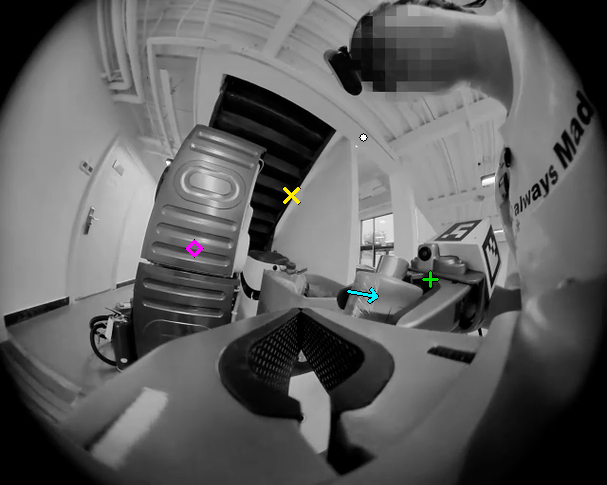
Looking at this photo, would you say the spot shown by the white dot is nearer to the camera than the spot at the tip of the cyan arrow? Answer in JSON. {"estimate": false}
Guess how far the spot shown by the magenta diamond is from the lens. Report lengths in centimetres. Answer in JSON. {"estimate_cm": 60.3}
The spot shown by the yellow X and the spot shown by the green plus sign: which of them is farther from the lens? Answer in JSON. {"estimate": "spot shown by the yellow X"}
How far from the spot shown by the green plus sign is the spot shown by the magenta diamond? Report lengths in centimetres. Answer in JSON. {"estimate_cm": 82.4}
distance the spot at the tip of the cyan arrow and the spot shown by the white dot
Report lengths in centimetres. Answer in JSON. {"estimate_cm": 176.4}
